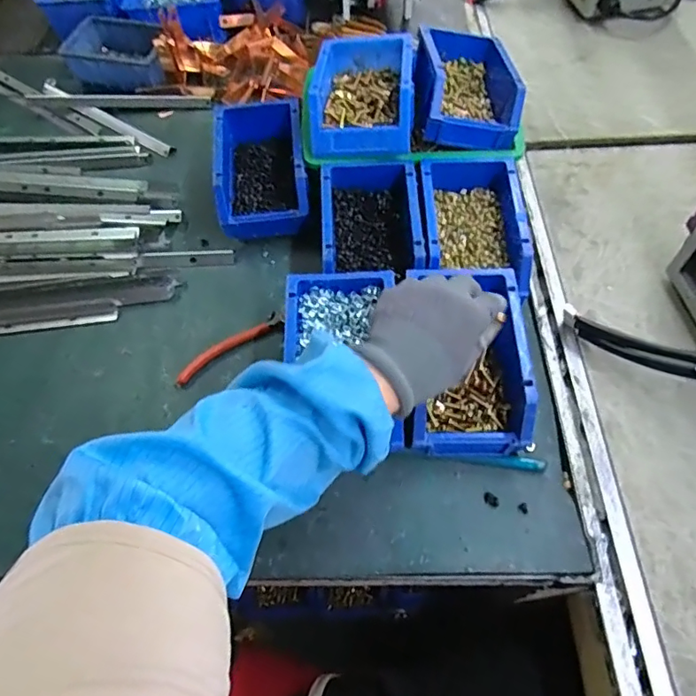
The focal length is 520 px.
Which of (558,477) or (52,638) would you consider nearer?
(52,638)

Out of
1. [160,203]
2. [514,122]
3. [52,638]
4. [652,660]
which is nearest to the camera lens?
[52,638]

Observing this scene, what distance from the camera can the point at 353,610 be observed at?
0.74 metres

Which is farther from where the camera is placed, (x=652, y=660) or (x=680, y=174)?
(x=680, y=174)

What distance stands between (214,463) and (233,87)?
63.2cm

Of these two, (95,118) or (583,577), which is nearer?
(583,577)

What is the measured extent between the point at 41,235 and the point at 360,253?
1.186 ft

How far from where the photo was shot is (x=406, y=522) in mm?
437

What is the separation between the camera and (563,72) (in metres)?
0.78

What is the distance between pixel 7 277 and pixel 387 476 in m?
0.47

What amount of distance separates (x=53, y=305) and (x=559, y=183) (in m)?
0.62

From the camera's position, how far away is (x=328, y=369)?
1.061 ft

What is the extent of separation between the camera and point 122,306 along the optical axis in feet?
1.83

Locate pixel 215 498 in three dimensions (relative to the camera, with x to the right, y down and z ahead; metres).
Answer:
(-0.077, 0.087, 0.301)

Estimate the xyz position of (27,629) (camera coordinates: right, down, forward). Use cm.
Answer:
(-11.5, 10.1, 18.6)

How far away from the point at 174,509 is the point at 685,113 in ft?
2.67

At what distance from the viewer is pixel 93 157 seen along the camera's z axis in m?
0.69

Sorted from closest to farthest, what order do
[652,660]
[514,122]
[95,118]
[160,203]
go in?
[652,660] → [514,122] → [160,203] → [95,118]

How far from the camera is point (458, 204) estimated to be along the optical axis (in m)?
0.57

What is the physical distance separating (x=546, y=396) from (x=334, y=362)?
0.845ft

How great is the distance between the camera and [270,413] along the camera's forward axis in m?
0.32

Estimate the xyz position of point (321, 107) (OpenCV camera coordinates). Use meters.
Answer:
(-0.028, -0.258, 0.556)

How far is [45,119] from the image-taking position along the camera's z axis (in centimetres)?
73.6
